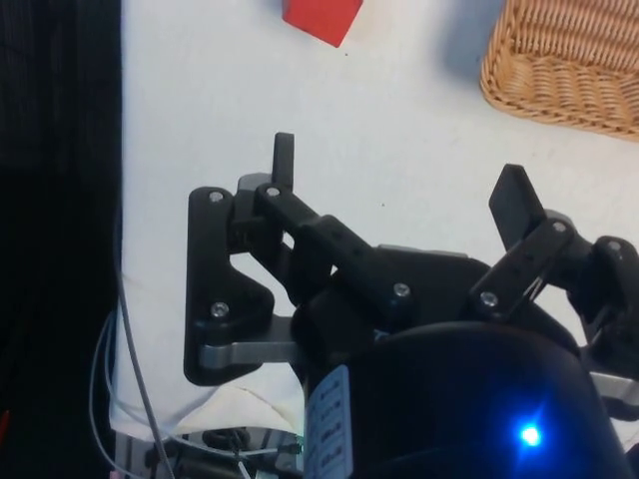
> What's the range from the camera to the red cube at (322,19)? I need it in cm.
44.9 cm.
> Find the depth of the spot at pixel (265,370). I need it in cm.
Around 81.1 cm.
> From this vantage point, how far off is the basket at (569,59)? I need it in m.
0.523 m from the camera.
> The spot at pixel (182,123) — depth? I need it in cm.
The spot at pixel (182,123) sits about 56.1 cm away.
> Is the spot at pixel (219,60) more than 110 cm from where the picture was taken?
no
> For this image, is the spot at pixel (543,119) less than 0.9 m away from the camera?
yes
